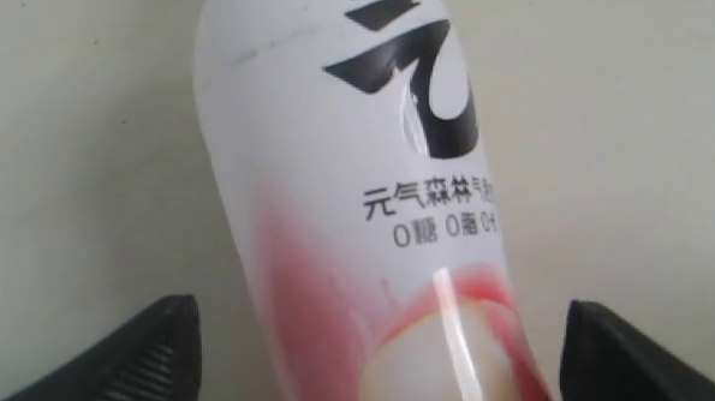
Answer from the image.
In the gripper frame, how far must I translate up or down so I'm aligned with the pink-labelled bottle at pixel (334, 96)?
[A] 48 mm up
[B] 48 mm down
A
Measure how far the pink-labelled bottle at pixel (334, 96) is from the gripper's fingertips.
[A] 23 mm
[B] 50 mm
B
